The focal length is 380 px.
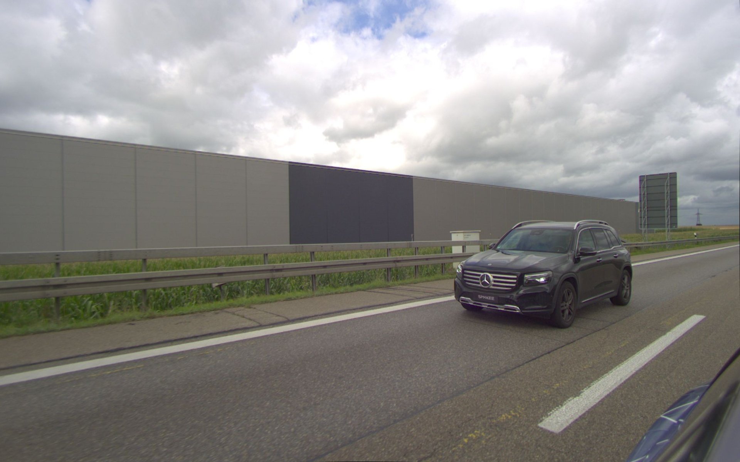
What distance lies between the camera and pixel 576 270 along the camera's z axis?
6.10 meters

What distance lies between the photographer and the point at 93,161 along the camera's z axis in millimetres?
46774

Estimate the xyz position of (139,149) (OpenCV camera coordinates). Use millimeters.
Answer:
(-29384, -9642, 49899)

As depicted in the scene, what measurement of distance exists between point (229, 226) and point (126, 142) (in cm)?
1660

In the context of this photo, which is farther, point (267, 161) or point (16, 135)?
point (267, 161)

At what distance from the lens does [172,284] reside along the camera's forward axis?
7366 mm

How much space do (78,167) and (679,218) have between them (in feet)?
223

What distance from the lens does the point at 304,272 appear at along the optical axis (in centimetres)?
927

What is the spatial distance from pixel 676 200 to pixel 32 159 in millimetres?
70808

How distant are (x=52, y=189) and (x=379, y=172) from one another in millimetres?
50563

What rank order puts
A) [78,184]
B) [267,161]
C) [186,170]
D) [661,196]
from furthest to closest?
[267,161] → [186,170] → [78,184] → [661,196]

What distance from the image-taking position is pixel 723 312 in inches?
269

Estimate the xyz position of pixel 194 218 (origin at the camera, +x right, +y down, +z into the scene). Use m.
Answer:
(-24.06, -1.13, 54.00)

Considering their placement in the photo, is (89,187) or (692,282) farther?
(89,187)

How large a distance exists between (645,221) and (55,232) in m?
67.2

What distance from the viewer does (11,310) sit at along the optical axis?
409 inches

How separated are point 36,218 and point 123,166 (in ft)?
34.8

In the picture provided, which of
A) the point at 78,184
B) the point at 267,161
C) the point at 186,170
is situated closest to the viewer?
the point at 78,184

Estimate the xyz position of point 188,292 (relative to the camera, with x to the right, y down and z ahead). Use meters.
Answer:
(-6.45, 2.32, 13.94)

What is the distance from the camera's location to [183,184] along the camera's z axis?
53.2m

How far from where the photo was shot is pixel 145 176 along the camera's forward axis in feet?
165

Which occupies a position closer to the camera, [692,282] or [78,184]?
[692,282]

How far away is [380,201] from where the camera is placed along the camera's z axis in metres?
76.1
